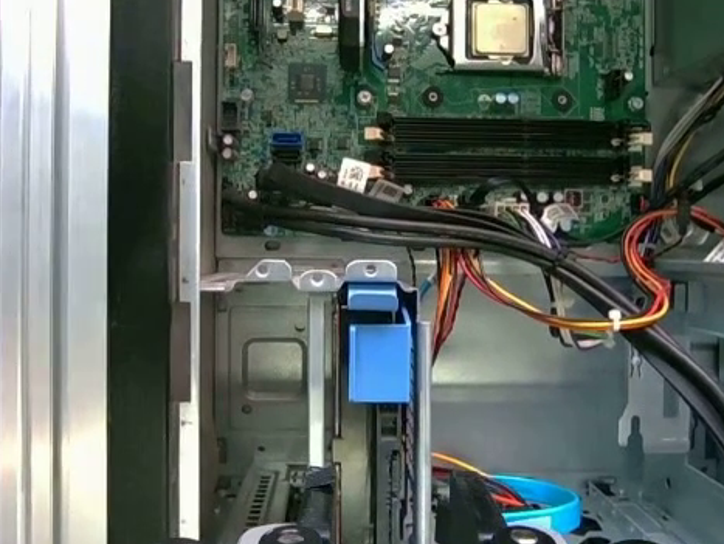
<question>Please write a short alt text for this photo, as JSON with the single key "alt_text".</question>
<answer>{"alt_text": "View into an open desktop computer with a green circuit board, bundled cables and a blue plastic latch"}</answer>
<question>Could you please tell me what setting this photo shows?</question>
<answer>Inside an open computer case</answer>
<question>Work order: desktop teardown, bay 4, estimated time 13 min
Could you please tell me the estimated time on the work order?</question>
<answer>13 min</answer>
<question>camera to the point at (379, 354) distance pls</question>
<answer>20.7 centimeters</answer>
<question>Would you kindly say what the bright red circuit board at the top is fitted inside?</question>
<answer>The circuit board at the top is green, not red, and it is fitted inside a metal computer case.</answer>
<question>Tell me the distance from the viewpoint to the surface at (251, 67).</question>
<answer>33.8 centimeters</answer>
